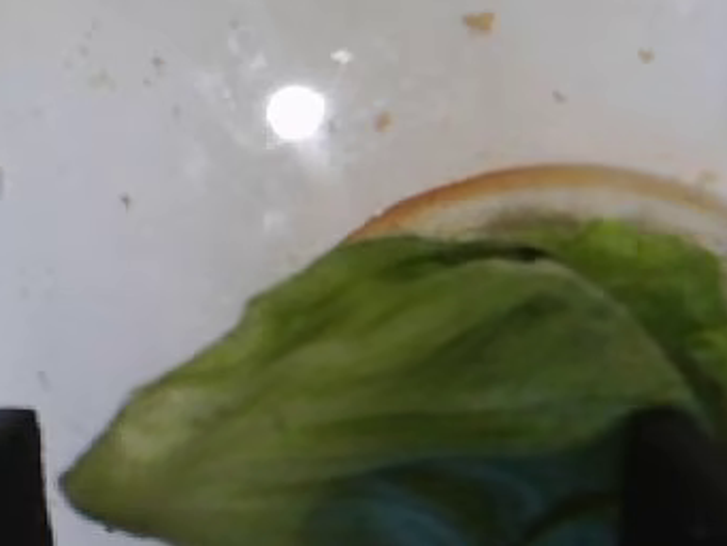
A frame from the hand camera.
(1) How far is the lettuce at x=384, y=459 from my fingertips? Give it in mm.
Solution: 12 millimetres
